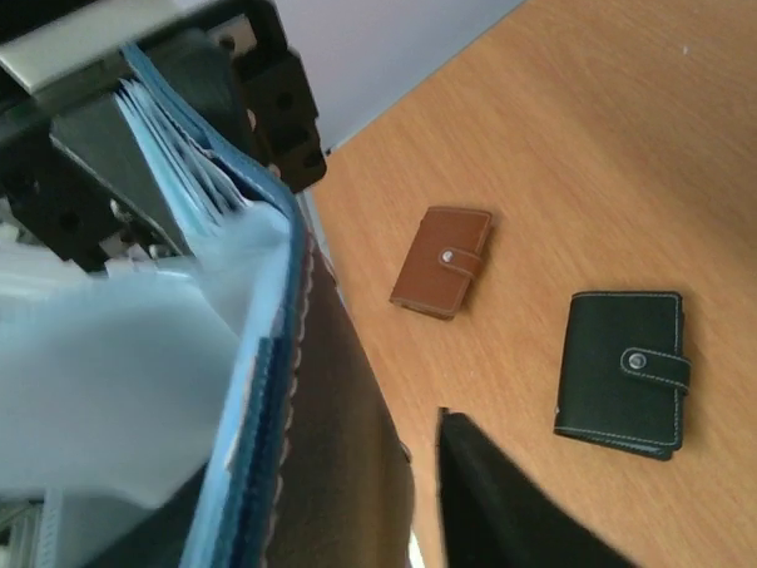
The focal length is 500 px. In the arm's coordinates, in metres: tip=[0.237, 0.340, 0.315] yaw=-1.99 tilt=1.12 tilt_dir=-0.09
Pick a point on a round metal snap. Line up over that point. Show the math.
Round metal snap: at (637, 360)
Where the gripper would land: (624, 533)
Error right in the image ≈ 0.037 m
Error up in the image ≈ 0.099 m
Image right, in the arm's axes = (cos(yaw), sin(yaw)) = (cos(-1.99), sin(-1.99)) = (-0.407, -0.913)
Image up, in the arm's axes = (-sin(yaw), cos(yaw)) = (0.913, -0.407)
Move = error right × image right + error up × image up = 0.037 × (-0.407, -0.913) + 0.099 × (0.913, -0.407) = (0.075, -0.074) m
Goal = tip + move = (0.237, 0.340) + (0.075, -0.074) = (0.312, 0.266) m
Distance to move = √(0.075² + (-0.074)²) = 0.105 m
Already lined up (within 0.02 m)? 0.105 ≥ 0.02, so no
